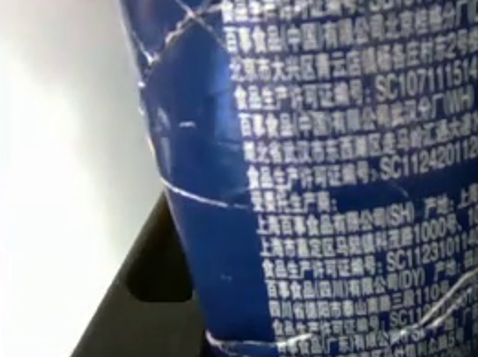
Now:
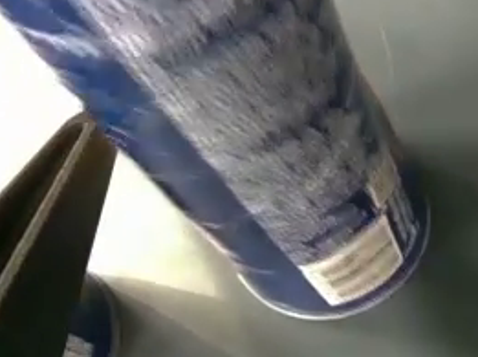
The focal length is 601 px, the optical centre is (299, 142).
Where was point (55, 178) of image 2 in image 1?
on the gripper
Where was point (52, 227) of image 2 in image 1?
on the gripper
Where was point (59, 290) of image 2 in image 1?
on the gripper
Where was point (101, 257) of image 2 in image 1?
out of view
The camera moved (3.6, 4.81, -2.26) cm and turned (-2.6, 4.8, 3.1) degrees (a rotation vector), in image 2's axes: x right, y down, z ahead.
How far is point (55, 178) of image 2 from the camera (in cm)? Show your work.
In image 1: it moves with the camera, so can't triangulate
Depth ≈ 10.2 cm
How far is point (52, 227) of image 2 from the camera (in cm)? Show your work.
In image 1: it moves with the camera, so can't triangulate
Depth ≈ 9.3 cm
